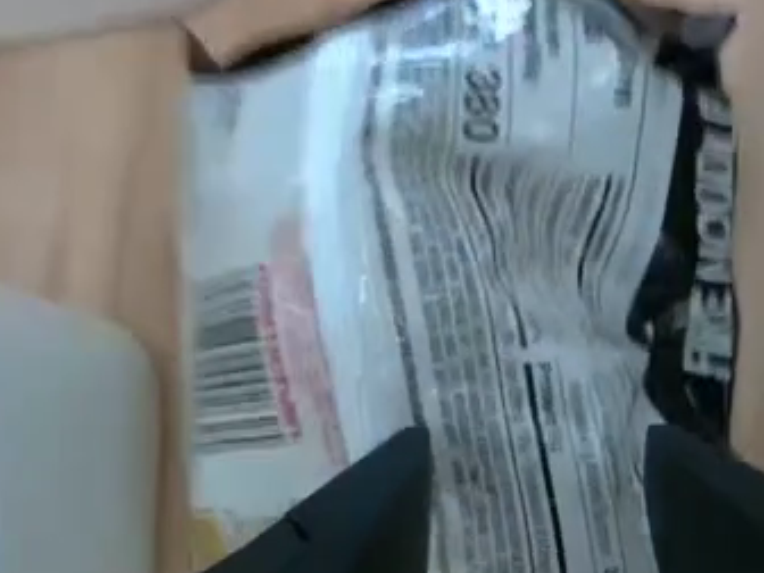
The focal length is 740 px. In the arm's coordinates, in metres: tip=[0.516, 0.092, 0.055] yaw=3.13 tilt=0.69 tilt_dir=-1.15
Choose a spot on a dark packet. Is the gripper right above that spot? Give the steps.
Dark packet: pixel (494, 278)
Going straight down, the gripper lands at: (540, 463)
Error right in the picture ~ -0.003 m
Error up in the picture ~ 0.027 m
Picture right, in the arm's axes = (cos(yaw), sin(yaw)) = (cos(3.13), sin(3.13)) = (-1.000, 0.012)
Picture up, in the arm's axes = (-sin(yaw), cos(yaw)) = (-0.012, -1.000)
Move = error right * picture right + error up * picture up = -0.003 * (-1.000, 0.012) + 0.027 * (-0.012, -1.000) = (0.003, -0.027) m
Goal = tip + move = (0.516, 0.092) + (0.003, -0.027) = (0.519, 0.065) m
Length of the move = sqrt(0.003**2 + (-0.027)**2) = 0.027 m
Lined up (within 0.02 m)? 0.027 >= 0.02, so no
